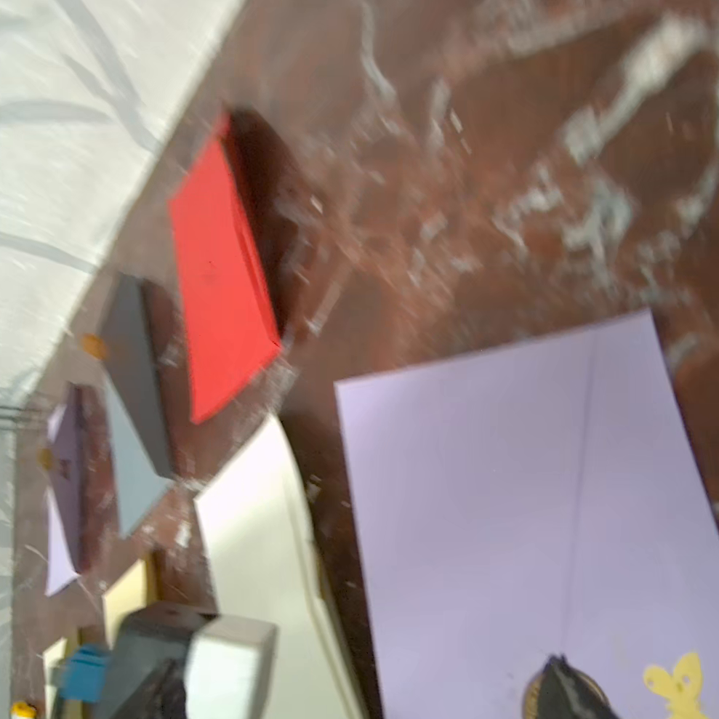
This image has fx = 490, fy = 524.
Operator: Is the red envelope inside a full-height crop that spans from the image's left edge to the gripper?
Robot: Yes
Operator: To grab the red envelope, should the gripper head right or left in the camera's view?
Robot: Left
